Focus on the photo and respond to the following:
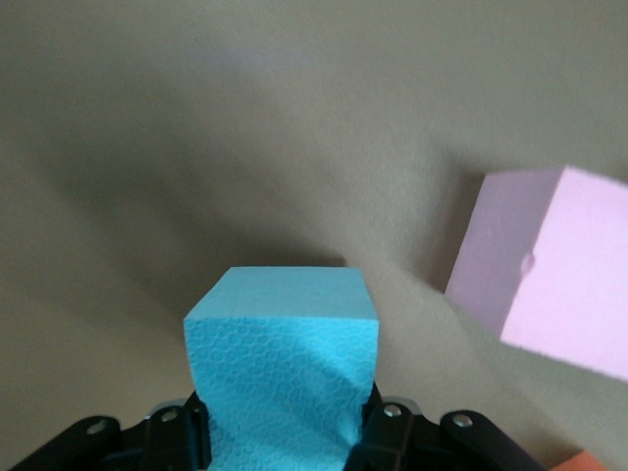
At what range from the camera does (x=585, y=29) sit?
0.169m

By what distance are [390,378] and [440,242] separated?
73mm

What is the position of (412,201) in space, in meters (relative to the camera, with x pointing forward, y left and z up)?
(0.180, -0.046, 0.017)

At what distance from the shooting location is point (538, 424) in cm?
19.4

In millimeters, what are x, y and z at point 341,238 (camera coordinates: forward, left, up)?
(183, -12, -1)

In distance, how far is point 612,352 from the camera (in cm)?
12.6

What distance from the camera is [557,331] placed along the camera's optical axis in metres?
0.126

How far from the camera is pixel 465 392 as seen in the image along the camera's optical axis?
0.192 meters

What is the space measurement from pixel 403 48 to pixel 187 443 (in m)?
0.173

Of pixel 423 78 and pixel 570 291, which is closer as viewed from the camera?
pixel 570 291

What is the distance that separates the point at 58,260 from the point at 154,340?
0.203 ft

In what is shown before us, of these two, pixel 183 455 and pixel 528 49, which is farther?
pixel 528 49

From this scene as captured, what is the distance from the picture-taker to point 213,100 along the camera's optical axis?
0.176 meters

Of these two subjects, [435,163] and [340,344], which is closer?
[340,344]

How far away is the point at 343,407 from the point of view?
0.115m

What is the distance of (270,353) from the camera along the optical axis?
112 mm

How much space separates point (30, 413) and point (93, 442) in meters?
0.140

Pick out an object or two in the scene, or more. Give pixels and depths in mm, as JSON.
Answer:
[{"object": "pink cube", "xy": [549, 276], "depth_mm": 124}]
